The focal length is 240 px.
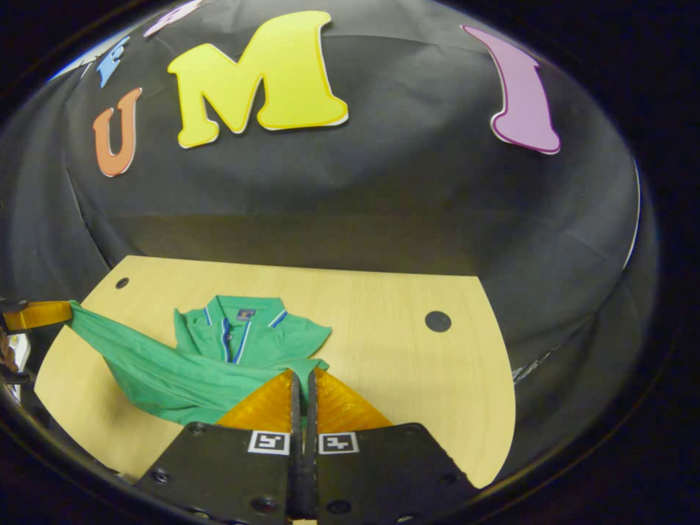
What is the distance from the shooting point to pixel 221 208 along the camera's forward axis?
1.417 feet

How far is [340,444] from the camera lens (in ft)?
0.185

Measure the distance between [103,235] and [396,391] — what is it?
109.0cm

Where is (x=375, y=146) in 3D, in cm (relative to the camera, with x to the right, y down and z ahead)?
(4.7, -19.7, 32.2)

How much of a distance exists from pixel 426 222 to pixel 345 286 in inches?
8.71

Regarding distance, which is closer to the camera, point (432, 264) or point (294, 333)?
point (294, 333)

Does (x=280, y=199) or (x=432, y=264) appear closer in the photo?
(x=280, y=199)

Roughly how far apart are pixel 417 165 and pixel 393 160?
0.038 metres

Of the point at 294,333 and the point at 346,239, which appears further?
the point at 346,239

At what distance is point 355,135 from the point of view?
1.034 feet

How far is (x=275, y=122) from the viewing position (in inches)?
12.17

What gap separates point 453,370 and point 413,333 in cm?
10.6

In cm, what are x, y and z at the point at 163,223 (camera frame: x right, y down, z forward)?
(-47.2, -13.3, 47.9)

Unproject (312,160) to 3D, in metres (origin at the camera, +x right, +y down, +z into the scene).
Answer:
(-0.052, -0.186, 0.351)

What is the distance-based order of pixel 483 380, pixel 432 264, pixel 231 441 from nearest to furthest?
pixel 231 441, pixel 483 380, pixel 432 264

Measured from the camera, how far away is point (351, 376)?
1.070ft

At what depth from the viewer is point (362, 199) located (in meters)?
0.390

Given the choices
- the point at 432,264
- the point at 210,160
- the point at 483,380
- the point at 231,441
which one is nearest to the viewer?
the point at 231,441

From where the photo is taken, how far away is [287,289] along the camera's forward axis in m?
0.488

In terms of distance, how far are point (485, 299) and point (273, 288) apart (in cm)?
46.7

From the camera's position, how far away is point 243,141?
33.8 cm

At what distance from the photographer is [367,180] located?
0.364m

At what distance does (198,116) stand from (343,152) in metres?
0.288
